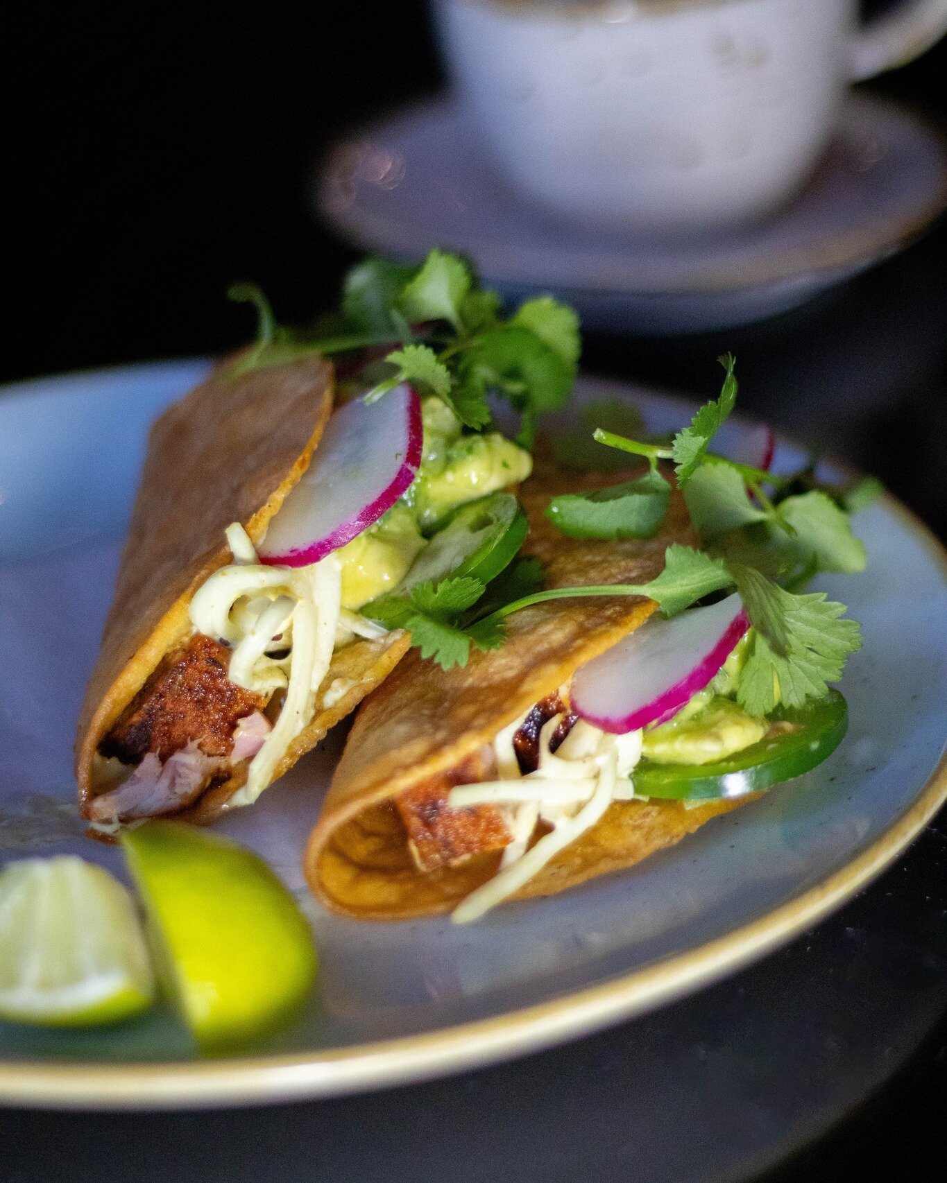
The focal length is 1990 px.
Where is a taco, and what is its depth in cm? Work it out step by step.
Pixel: (533, 752)
Edge pixels: (310, 874), (746, 638)
Apparent span = sqrt((746 - 310)^2 + (874 - 638)^2) = 496 px
True span ≈ 9.2 cm
Depth = focal length * true span / apparent span = 1990 * 9.2 / 496 = 36.9 cm
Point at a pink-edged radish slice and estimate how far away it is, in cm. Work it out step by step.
Pixel: (350, 478)
Edge pixels: (278, 563), (415, 395)
Apparent span = sqrt((415 - 278)^2 + (563 - 395)^2) = 217 px
True span ≈ 4.3 cm
Depth = focal length * true span / apparent span = 1990 * 4.3 / 217 = 39.4 cm
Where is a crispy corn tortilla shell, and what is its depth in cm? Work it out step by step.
Pixel: (189, 542)
Edge pixels: (87, 808), (264, 368)
Apparent span = sqrt((264 - 87)^2 + (808 - 368)^2) = 474 px
True span ≈ 9.9 cm
Depth = focal length * true span / apparent span = 1990 * 9.9 / 474 = 41.6 cm
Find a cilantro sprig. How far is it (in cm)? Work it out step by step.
Pixel: (438, 340)
Edge pixels: (232, 297), (576, 363)
Apparent span = sqrt((576 - 232)^2 + (363 - 297)^2) = 350 px
True span ≈ 7.9 cm
Depth = focal length * true span / apparent span = 1990 * 7.9 / 350 = 44.9 cm
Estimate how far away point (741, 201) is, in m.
0.592
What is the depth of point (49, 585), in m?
0.465
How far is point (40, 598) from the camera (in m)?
0.460
